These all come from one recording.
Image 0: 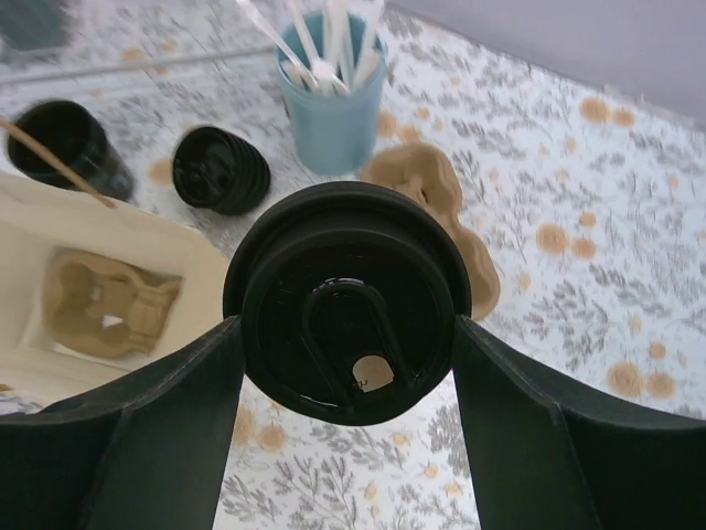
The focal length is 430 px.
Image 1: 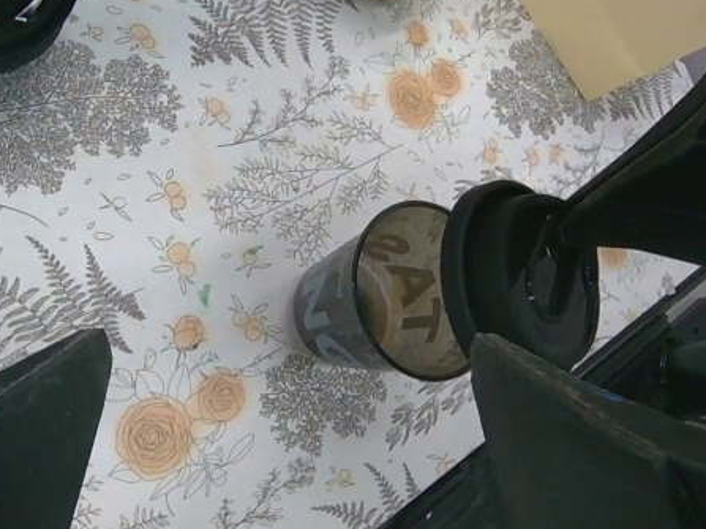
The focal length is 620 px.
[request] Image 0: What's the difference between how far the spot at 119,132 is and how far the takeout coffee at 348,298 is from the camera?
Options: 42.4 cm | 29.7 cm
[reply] 42.4 cm
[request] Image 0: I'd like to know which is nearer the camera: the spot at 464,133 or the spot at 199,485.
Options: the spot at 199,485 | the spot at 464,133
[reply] the spot at 199,485
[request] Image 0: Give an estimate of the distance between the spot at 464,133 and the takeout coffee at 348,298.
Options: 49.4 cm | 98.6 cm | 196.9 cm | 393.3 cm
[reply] 49.4 cm
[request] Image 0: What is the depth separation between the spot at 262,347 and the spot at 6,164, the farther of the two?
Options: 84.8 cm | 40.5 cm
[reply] 40.5 cm
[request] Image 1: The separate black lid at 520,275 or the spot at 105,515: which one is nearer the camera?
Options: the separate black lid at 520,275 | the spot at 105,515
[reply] the separate black lid at 520,275
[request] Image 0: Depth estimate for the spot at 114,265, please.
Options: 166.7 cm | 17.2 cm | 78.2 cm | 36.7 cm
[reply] 36.7 cm
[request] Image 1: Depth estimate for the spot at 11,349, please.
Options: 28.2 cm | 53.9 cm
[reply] 28.2 cm
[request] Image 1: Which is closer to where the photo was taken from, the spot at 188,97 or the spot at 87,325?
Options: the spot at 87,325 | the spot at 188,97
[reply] the spot at 87,325
